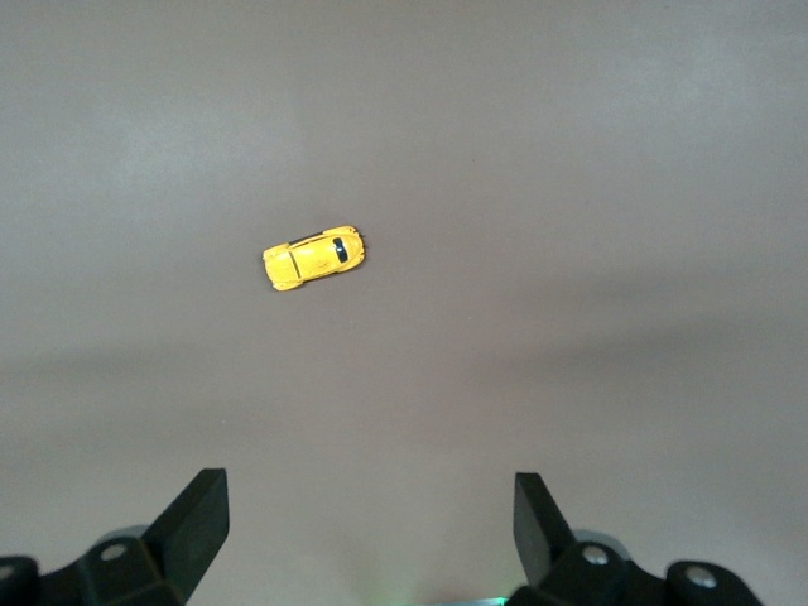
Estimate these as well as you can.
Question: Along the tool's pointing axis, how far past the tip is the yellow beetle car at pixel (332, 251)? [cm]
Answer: 35 cm

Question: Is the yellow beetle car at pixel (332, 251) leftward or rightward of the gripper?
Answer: Left

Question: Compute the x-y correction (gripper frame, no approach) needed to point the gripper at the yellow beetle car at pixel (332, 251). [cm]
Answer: Left: 6 cm, then up: 7 cm

